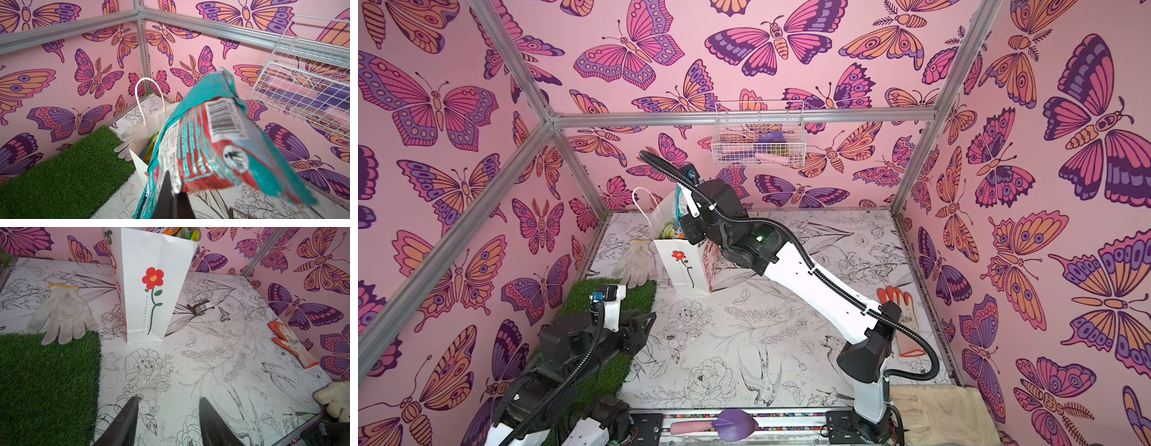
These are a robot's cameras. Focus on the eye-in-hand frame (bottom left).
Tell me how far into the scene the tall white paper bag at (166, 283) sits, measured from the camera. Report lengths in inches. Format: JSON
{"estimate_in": 9.2}
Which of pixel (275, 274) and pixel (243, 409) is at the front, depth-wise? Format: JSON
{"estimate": "pixel (243, 409)"}
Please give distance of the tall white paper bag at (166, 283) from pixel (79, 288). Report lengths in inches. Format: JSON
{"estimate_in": 14.3}
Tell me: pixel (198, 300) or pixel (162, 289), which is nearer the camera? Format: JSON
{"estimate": "pixel (162, 289)"}
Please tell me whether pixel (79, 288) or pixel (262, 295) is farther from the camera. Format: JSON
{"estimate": "pixel (262, 295)"}
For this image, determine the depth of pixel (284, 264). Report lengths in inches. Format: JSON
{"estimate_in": 26.1}
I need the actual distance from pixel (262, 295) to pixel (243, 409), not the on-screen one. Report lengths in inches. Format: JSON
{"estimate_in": 28.4}
